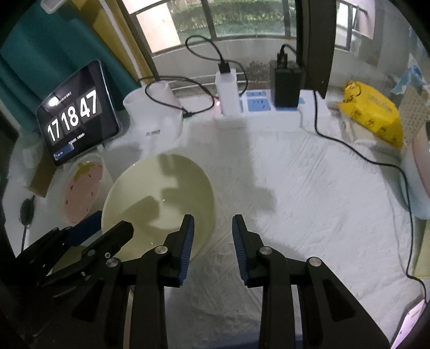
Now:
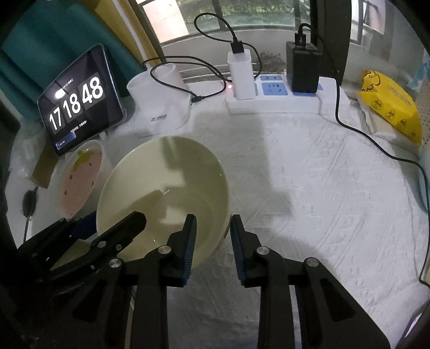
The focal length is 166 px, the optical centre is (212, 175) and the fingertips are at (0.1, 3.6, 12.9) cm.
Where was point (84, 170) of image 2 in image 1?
[85, 181]
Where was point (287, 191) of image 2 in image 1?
[270, 198]
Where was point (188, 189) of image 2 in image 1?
[181, 199]
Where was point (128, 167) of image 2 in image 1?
[129, 180]
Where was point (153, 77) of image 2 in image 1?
[147, 95]
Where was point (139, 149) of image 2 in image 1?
[138, 164]
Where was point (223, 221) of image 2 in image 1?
[211, 226]
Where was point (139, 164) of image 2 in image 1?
[138, 177]
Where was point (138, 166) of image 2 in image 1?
[137, 178]
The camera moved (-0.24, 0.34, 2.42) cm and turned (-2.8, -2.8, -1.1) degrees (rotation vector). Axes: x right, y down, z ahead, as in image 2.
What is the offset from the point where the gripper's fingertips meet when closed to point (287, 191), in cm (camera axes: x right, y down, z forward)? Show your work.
Same point in image 1: (270, 198)
Lens distortion: too large to triangulate
Estimated depth ≈ 15.7 cm
Right of the camera ≈ 7.7 cm
Down from the camera ≈ 1.6 cm
Offset = (right, down, depth) − fingertips = (7.7, 1.6, 15.7) − (0.1, 3.6, 12.9) = (7.6, -2.0, 2.8) cm
Between the fingers? no
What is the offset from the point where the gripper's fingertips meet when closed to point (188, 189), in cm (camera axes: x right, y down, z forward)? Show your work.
Same point in image 1: (181, 199)
Lens distortion: small
Without the rotation = (181, 199) rotated by (2.8, 2.8, 1.1) degrees = (189, 190)
Disparity in x = 189 − 188 = 1 px, too small to triangulate
Estimated depth ≈ 17.1 cm
Right of the camera = (x − centre x) × depth ÷ focal length = (188 − 212) × 17.1 ÷ 166 = -2.5 cm
Down from the camera = (y − centre y) × depth ÷ focal length = (189 − 175) × 17.1 ÷ 166 = 1.4 cm
Offset = (right, down, depth) − fingertips = (-2.5, 1.4, 17.1) − (0.1, 3.6, 12.9) = (-2.6, -2.2, 4.2) cm
Between the fingers? no
